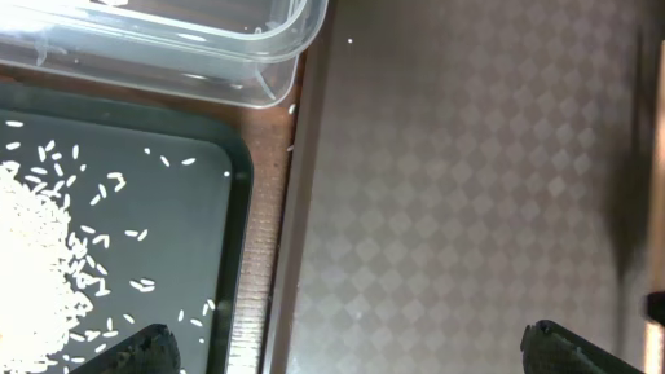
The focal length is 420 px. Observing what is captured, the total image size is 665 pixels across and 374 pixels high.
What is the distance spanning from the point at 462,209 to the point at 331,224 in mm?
85

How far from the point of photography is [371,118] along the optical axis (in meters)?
0.247

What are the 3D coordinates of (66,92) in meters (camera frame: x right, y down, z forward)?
(-0.132, -0.047, 0.213)

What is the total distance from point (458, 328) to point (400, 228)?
7.8 cm

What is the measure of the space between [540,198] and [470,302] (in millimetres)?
83

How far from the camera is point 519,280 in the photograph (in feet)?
0.899

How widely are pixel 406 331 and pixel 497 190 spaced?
0.107 m

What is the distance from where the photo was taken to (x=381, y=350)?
0.255 m

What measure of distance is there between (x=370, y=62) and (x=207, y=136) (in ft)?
0.333

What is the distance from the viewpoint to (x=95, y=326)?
0.220 m

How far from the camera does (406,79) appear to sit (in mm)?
251

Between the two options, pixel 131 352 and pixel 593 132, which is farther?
pixel 593 132

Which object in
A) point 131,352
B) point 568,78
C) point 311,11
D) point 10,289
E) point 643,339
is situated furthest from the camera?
point 643,339

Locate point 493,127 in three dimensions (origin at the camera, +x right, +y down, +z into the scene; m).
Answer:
(0.103, -0.038, 0.265)

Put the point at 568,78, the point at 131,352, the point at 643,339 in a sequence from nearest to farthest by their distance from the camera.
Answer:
the point at 131,352, the point at 568,78, the point at 643,339

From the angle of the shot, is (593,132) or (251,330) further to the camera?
(593,132)

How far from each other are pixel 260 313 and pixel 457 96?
17.5cm

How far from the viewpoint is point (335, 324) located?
0.815 ft

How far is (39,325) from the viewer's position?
0.215 meters

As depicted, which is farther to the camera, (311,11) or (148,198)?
(148,198)

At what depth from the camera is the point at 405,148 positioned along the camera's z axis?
0.829 feet

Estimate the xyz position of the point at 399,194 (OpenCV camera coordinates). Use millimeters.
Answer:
(40, 5, 253)

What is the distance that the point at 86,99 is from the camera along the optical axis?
21.5cm
